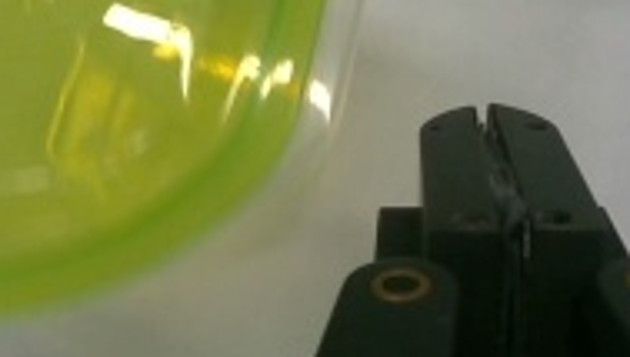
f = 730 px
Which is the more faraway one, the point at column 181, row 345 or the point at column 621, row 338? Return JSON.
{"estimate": "point at column 181, row 345"}
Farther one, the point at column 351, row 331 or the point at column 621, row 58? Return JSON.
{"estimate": "point at column 621, row 58"}
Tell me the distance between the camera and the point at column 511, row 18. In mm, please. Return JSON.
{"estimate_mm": 162}
